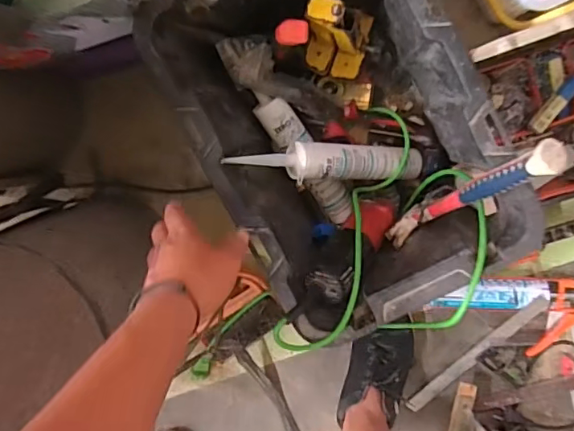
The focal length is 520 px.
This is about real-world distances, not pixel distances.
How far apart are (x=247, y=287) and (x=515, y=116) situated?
50.2cm

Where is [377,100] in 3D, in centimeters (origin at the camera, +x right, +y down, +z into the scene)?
(14.5, -18.1, 80.7)

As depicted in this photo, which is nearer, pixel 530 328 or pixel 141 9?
pixel 141 9

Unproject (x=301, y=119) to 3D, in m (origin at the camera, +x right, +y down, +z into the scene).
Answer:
(0.024, -0.144, 0.777)

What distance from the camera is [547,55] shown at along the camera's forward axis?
71.8 centimetres

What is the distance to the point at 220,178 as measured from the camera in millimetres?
618

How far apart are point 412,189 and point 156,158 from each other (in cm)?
42.0

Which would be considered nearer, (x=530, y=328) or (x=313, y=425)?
(x=530, y=328)

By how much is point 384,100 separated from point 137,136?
0.400 metres

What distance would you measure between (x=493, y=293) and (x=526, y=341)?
120mm

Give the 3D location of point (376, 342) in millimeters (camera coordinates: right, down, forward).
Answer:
(148, 203, 842)

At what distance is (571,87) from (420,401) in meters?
0.560

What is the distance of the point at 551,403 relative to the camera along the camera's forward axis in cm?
87.2

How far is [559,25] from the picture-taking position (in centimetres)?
45.2

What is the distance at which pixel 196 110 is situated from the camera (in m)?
0.603

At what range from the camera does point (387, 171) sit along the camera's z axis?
74.0cm

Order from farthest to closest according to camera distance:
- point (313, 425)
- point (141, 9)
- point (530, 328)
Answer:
point (313, 425) > point (530, 328) > point (141, 9)

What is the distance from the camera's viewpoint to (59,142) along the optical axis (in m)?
0.897

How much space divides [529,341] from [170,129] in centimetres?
68.0

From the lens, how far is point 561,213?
0.789 metres

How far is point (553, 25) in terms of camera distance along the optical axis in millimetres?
455

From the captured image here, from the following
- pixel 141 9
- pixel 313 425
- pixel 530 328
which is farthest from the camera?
pixel 313 425
